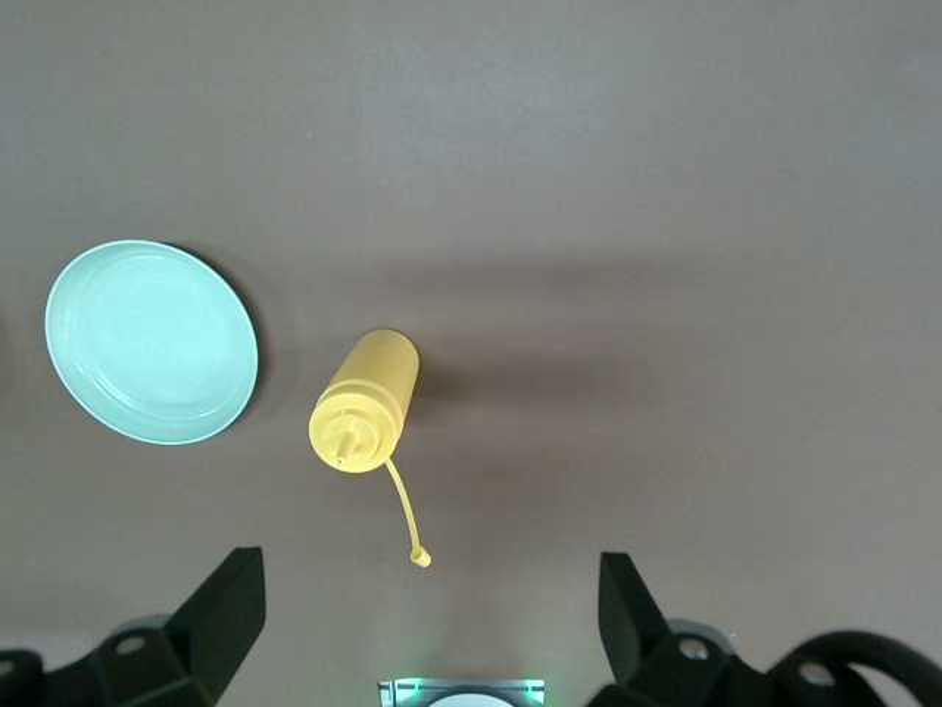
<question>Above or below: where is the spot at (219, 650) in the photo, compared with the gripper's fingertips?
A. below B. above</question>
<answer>A. below</answer>
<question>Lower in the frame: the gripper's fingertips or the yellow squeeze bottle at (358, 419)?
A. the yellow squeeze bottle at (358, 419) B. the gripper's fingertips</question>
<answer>B. the gripper's fingertips</answer>
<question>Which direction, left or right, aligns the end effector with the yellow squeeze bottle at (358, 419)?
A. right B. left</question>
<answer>B. left</answer>
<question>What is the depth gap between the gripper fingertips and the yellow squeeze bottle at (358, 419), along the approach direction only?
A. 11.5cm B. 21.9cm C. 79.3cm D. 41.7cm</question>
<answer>B. 21.9cm</answer>
